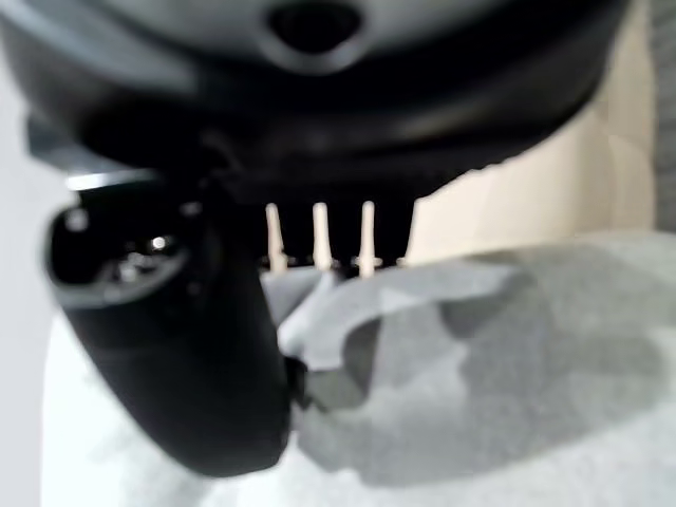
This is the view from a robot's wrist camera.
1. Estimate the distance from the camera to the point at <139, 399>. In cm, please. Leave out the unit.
6.1
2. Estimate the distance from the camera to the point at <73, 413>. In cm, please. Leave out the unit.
13.6
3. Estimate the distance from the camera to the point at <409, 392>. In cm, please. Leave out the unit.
10.1
